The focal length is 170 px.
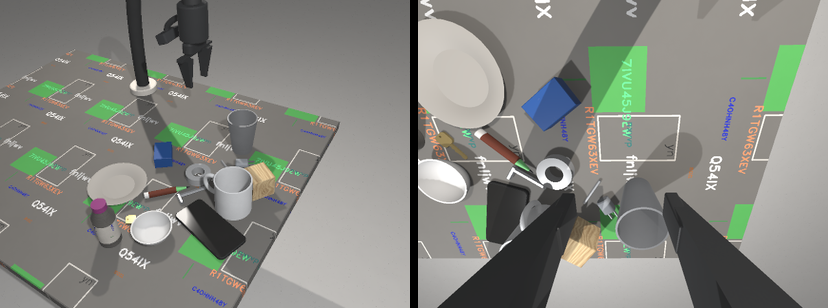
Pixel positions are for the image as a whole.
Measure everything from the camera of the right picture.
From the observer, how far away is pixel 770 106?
266mm

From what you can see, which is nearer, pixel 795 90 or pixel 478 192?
pixel 478 192

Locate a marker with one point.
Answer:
(501, 149)

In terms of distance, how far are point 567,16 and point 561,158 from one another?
0.680 ft

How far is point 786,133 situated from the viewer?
3.624ft

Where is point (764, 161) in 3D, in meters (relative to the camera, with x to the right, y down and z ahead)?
(0.257, 0.014, 0.299)

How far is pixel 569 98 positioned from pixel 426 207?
0.392 meters

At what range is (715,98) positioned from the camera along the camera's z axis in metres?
0.262

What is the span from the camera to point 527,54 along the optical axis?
0.243 metres

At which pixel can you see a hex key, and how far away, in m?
(524, 175), 0.304 m

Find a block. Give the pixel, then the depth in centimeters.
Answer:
[551,103], 23.8 centimeters

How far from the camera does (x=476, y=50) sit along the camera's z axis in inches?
9.15

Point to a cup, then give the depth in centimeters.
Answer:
(640,222), 28.2 centimeters

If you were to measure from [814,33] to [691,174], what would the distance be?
4.302 ft

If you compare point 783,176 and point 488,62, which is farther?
point 783,176

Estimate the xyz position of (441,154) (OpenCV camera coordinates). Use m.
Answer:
(-0.326, 0.000, 0.300)

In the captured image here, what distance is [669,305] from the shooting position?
5.815 ft

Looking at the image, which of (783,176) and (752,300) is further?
(783,176)

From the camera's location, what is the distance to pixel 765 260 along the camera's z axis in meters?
1.528

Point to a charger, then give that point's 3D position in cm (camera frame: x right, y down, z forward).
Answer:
[606, 206], at (-3.1, 10.0, 31.5)

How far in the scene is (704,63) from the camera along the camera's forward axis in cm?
24.5

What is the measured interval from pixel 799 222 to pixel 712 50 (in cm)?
189.5
